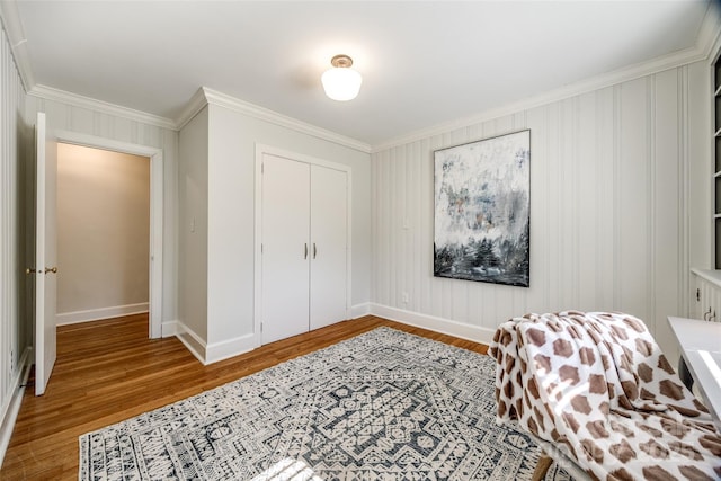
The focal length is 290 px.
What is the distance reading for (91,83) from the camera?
2539mm

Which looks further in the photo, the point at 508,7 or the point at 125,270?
the point at 125,270

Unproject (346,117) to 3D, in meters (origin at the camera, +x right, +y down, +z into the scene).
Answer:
(-0.16, -1.37, 3.27)

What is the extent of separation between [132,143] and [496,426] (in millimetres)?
4111

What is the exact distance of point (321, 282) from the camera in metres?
3.71

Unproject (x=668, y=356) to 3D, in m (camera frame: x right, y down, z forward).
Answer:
(2.36, 0.89, 2.24)

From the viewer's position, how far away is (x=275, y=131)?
3207mm

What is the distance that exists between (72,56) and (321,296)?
3.07m

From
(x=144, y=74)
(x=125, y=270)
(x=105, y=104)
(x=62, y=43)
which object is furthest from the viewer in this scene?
(x=125, y=270)

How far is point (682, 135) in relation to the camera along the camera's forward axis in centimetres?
213

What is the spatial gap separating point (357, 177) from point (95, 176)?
3.58m

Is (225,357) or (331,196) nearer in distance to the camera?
(225,357)

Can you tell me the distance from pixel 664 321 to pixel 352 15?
311 centimetres

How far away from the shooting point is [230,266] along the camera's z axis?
286cm

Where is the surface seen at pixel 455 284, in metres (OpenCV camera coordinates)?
(1.11, 0.51, 3.41)

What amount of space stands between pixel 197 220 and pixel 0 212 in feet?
4.29

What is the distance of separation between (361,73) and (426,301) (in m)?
2.62

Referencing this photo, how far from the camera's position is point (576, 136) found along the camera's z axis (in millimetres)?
2582

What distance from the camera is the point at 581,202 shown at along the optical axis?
2.57 metres

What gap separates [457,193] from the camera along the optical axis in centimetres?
331

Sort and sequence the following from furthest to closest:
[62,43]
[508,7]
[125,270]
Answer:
[125,270] → [62,43] → [508,7]

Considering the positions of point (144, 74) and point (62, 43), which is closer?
point (62, 43)

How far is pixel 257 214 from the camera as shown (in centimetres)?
306
